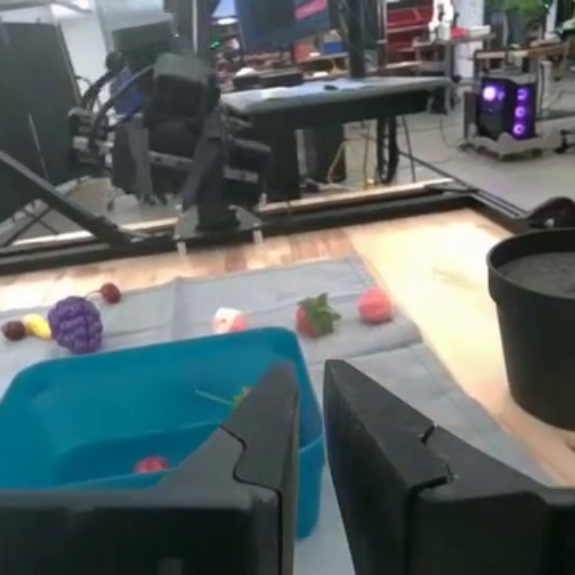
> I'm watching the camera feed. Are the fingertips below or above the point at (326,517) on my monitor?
above
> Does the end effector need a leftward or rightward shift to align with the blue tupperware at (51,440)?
left
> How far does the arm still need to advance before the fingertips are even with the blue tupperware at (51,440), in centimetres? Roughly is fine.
20 centimetres
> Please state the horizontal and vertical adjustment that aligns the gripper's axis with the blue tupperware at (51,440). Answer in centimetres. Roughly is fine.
left 15 centimetres; down 16 centimetres
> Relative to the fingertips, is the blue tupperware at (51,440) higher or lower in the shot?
lower
